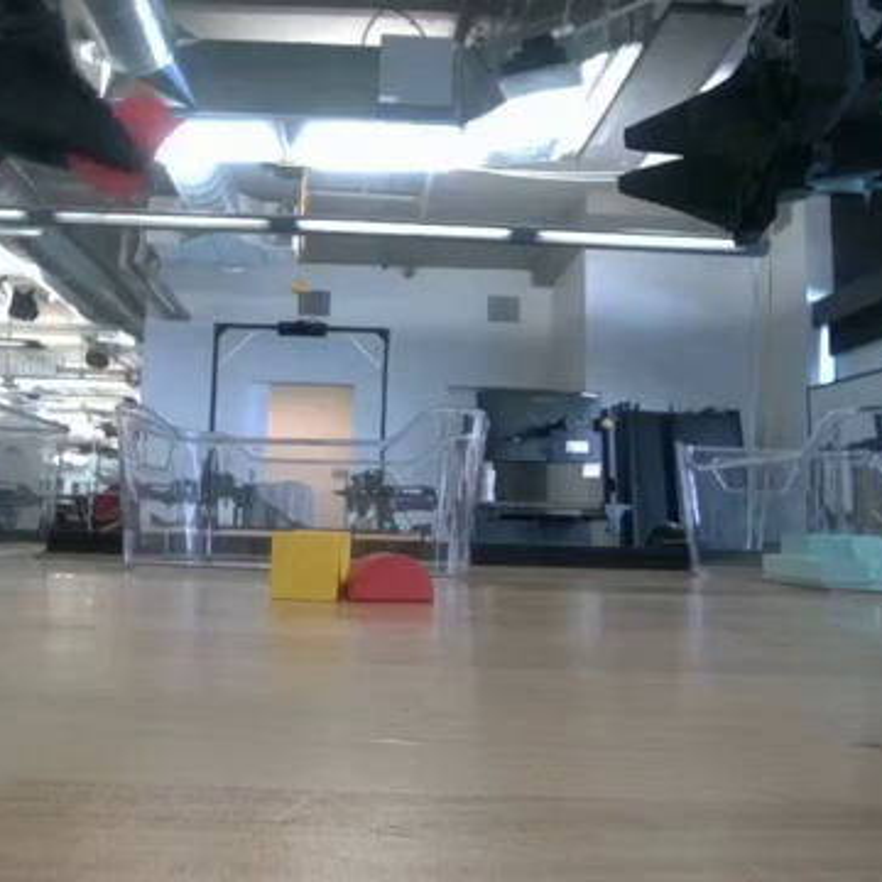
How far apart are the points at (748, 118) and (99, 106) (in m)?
0.34
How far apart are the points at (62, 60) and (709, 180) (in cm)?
37.5
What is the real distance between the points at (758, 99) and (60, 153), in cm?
36.5
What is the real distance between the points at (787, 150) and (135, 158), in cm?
35.0
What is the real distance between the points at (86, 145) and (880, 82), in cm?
41.5
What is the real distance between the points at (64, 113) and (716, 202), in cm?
37.7
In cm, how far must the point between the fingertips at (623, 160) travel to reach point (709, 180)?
6.2
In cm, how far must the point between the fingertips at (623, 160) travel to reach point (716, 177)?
6.6
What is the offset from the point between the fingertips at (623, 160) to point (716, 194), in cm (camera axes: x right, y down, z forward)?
6.3, 1.6, 1.6
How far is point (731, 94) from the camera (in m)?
0.43
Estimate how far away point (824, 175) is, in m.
0.45
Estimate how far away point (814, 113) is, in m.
0.38
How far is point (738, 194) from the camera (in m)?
0.50
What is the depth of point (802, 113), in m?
0.38
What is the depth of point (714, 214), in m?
0.50
